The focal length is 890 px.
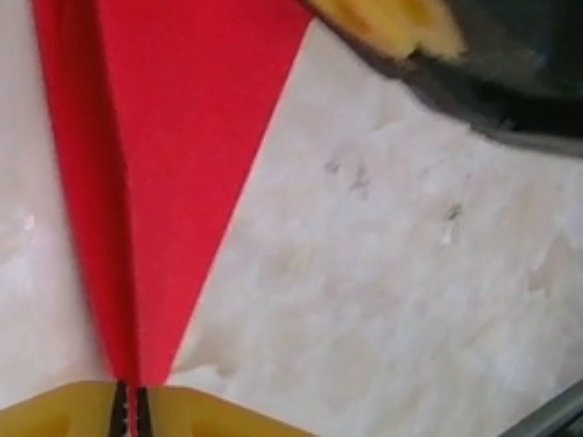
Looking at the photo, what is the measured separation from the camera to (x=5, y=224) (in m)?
0.137

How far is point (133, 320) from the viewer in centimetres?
16.8

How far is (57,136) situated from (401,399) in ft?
0.615

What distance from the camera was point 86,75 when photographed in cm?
13.7

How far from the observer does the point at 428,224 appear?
0.269 meters

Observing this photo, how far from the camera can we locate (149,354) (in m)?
0.175

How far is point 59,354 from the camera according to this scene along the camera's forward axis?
159 mm

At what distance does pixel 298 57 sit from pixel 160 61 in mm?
46

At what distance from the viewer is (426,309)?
0.951 ft

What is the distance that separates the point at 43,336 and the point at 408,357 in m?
0.158

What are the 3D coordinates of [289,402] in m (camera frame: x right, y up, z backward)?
(-0.001, -0.046, -0.237)

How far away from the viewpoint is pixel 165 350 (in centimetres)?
17.9

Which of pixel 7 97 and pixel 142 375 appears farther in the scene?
pixel 142 375

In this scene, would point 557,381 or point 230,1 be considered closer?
point 230,1

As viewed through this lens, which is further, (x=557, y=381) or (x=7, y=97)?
(x=557, y=381)

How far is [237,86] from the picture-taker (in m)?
0.169

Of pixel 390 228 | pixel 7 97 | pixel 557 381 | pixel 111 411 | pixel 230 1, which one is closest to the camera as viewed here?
pixel 111 411

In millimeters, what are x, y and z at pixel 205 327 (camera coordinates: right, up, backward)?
(-19, -23, -194)

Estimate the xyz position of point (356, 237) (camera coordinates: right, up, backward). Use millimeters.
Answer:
(16, -4, -236)

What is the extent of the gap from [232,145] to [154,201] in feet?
0.072

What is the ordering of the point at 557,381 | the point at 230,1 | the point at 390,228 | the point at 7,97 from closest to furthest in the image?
the point at 7,97, the point at 230,1, the point at 390,228, the point at 557,381

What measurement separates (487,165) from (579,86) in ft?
0.571

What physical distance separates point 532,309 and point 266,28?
0.238 meters
